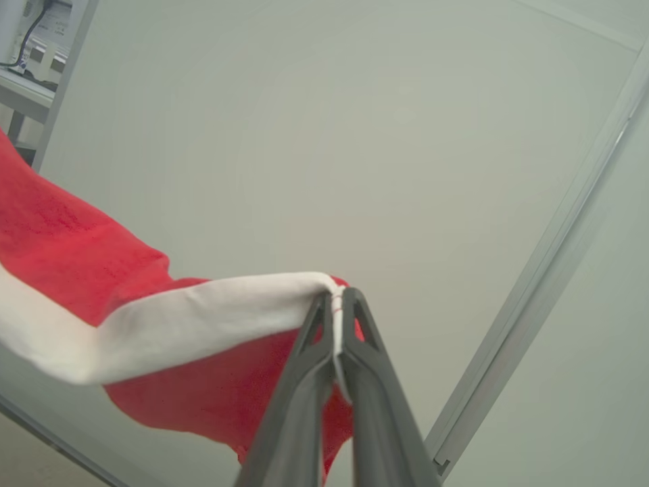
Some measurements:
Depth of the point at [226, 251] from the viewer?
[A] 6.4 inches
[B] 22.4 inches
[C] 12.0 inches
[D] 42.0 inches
B
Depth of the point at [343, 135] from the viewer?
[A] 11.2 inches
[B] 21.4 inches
B
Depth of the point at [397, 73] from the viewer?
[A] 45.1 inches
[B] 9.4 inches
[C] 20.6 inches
C
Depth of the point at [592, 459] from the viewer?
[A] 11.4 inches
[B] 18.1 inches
B
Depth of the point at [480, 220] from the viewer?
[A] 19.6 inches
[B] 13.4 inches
A
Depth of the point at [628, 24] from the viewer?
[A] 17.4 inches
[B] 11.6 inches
A
